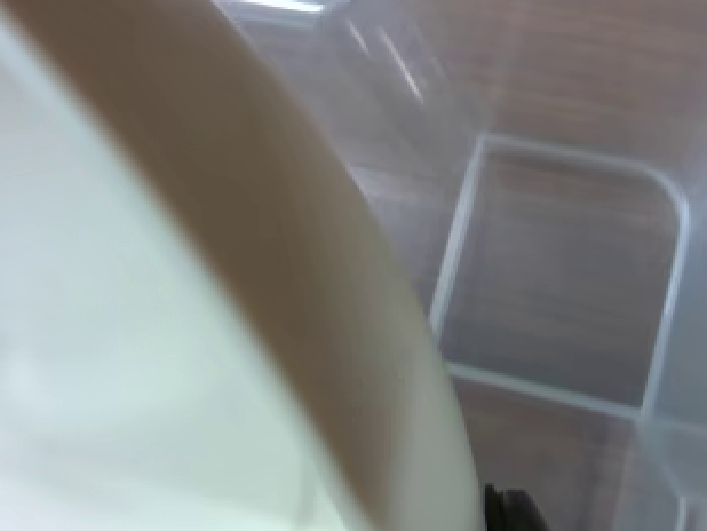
Of the surface at x=545, y=113 and the surface at x=451, y=504, which one is farther from the camera?
[A] the surface at x=451, y=504 [B] the surface at x=545, y=113
-> B
